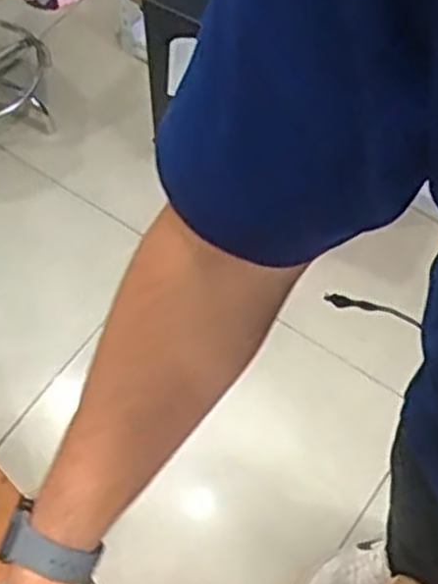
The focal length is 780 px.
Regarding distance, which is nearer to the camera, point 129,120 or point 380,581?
point 380,581

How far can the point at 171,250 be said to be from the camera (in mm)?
429

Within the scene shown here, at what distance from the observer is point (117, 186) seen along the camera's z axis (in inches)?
71.75

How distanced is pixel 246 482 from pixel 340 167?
109.1 cm

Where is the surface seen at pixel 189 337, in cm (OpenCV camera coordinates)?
(-1.7, 2.5, 42.9)

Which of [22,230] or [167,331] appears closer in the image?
[167,331]

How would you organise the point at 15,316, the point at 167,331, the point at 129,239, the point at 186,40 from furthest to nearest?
the point at 129,239 → the point at 15,316 → the point at 186,40 → the point at 167,331

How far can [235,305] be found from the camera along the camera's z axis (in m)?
0.434

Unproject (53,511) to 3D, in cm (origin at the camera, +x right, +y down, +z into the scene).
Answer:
(-9.7, 12.9, 44.8)

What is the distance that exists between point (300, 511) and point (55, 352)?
1.973 feet

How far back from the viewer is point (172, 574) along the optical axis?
50.26 inches

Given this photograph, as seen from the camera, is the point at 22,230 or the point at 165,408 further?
the point at 22,230

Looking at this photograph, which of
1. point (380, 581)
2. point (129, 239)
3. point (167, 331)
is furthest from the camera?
point (129, 239)

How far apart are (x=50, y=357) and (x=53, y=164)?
47.3 centimetres

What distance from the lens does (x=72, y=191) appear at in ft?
5.880

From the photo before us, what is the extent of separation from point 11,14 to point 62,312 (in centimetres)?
81.2

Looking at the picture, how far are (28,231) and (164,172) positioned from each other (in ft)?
4.475

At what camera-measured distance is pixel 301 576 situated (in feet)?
4.403

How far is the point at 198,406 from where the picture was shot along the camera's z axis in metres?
0.458

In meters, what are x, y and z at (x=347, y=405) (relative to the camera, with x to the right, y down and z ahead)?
(0.230, 0.206, 1.413)

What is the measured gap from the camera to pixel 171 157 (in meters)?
0.397

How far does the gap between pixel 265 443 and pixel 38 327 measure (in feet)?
1.856

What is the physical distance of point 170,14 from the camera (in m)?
1.408
